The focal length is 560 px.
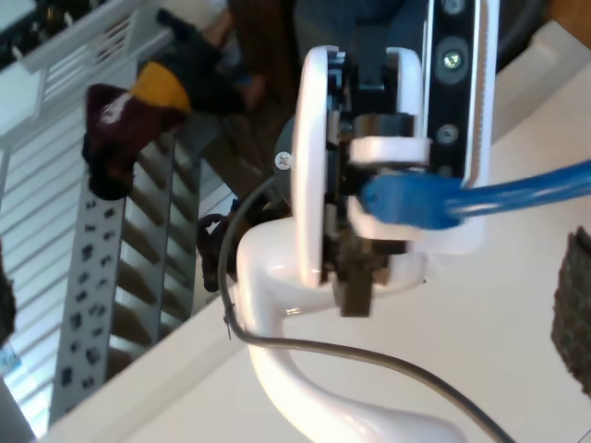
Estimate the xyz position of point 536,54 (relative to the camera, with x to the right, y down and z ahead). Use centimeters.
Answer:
(87.0, -61.0, 210.1)

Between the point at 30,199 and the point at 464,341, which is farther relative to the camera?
the point at 30,199

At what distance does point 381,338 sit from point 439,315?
18.4 centimetres

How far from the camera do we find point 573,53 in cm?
207.1

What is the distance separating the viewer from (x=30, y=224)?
182.16 inches

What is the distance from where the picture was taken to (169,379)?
194.8 centimetres

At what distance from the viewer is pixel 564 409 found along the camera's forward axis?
1.563 metres

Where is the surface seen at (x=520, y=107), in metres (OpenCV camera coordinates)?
(0.787, -0.404, 2.044)

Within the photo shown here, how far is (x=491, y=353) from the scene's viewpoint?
1.630 metres

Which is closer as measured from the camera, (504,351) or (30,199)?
(504,351)

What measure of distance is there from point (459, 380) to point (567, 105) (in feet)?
3.416

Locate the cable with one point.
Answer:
(516,194)

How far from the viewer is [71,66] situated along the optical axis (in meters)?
4.840

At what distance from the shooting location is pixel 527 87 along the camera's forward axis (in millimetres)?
2064

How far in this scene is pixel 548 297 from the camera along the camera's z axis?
1665mm

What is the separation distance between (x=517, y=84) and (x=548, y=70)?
118mm

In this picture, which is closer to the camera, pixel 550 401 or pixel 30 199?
pixel 550 401

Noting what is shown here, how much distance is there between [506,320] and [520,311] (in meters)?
0.050
